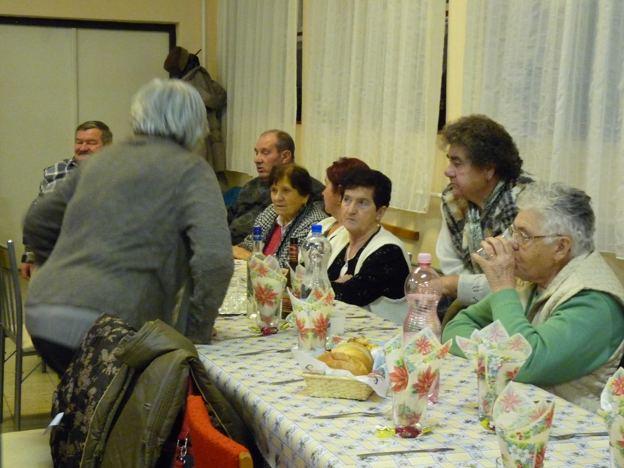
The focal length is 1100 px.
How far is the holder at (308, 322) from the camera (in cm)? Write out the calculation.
Edge pixels: (311, 292), (311, 349)
Real size ≈ 15.7 cm
Size in pixels = 349 - 292 = 57 px
Depth = focal length * real size / size in pixels = 1100 * 15.7 / 57 = 303.0 cm
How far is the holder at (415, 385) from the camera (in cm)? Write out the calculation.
Edge pixels: (414, 334), (424, 427)
Real size ≈ 19.5 cm
Size in pixels = sqrt((424 - 414)^2 + (427 - 334)^2) = 94 px
Depth = focal length * real size / size in pixels = 1100 * 19.5 / 94 = 228.2 cm
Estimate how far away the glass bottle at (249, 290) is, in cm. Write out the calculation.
Edge pixels: (257, 226), (248, 317)
Real size ≈ 29.1 cm
Size in pixels = sqrt((257 - 248)^2 + (317 - 226)^2) = 91 px
Depth = focal length * real size / size in pixels = 1100 * 29.1 / 91 = 351.8 cm
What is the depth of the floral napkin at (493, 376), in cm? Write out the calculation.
Edge pixels: (463, 337), (491, 428)
Real size ≈ 20.7 cm
Size in pixels = sqrt((491 - 463)^2 + (428 - 337)^2) = 95 px
Depth = focal length * real size / size in pixels = 1100 * 20.7 / 95 = 239.7 cm
